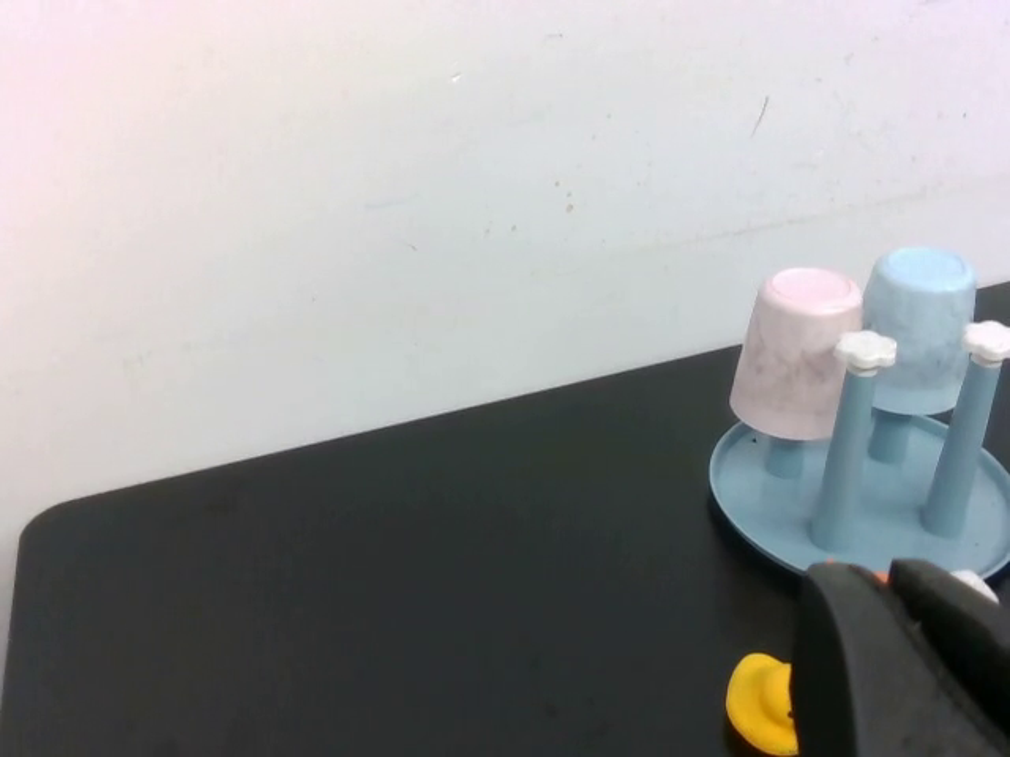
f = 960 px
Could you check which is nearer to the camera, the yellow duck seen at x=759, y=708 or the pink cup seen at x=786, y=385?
yellow duck
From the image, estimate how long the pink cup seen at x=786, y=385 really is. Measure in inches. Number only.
4.2
